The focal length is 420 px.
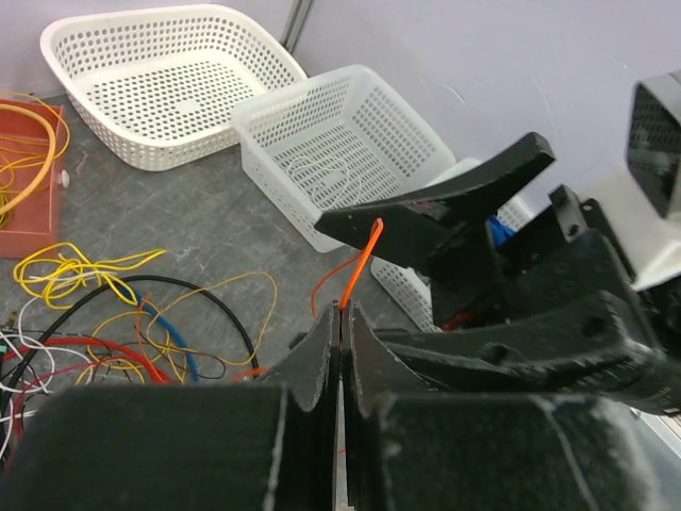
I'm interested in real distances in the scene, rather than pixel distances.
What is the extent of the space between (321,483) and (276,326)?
50.4 cm

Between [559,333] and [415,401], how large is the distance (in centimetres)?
12.5

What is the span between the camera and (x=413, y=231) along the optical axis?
227 mm

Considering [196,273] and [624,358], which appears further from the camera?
[196,273]

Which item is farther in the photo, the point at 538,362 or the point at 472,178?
the point at 472,178

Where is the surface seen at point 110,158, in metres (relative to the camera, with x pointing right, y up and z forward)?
(-0.328, 0.137, 0.572)

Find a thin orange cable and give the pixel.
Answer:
[362, 261]

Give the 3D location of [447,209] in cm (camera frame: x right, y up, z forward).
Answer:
(5.2, 2.5, 21.5)

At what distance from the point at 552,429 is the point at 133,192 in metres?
0.62

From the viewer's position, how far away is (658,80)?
148 mm

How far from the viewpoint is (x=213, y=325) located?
20.50 inches

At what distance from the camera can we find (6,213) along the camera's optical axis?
46.7 cm

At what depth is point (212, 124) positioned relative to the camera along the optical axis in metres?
0.68

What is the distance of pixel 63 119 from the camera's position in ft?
1.63

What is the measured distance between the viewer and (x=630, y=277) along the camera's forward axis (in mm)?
156

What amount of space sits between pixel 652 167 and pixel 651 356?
0.237ft

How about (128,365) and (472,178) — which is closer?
(472,178)

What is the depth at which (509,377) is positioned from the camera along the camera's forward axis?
143 mm
